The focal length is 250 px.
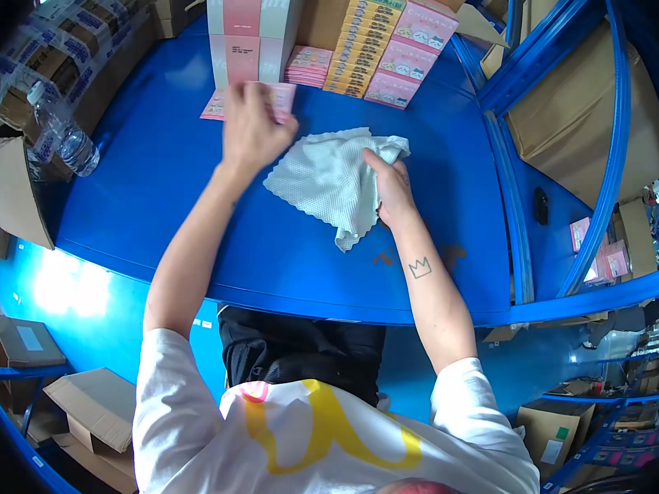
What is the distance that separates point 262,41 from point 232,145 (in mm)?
188

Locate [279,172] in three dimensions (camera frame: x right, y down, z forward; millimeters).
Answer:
(-78, -115, 374)

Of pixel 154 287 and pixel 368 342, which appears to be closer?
pixel 154 287

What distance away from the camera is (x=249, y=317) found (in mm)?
523

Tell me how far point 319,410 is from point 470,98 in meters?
0.84

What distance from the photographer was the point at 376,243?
1.253 ft

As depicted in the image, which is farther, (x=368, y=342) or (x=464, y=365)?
(x=368, y=342)

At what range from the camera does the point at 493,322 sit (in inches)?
15.86

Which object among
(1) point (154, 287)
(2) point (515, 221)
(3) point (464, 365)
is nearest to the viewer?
(1) point (154, 287)

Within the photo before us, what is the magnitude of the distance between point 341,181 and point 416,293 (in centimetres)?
19.5

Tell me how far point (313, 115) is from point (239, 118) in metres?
0.17

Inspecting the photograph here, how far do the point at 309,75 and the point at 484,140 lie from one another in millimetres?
455

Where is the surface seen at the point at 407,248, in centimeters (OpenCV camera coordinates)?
(10.8, 0.3, 34.1)

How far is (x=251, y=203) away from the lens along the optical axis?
35.2 cm

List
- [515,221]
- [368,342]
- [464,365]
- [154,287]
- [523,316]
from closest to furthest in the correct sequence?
[154,287], [464,365], [523,316], [515,221], [368,342]

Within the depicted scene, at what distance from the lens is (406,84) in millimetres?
395

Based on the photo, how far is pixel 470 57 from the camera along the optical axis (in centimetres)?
66.0

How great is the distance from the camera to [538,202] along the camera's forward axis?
47.4 centimetres

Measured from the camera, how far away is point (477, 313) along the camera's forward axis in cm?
39.8

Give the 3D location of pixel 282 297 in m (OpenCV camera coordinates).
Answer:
(-0.064, 0.069, 0.336)

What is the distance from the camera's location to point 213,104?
37.2cm

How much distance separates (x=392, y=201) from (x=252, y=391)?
1.284 ft

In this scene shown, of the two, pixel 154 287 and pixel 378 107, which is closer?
pixel 154 287
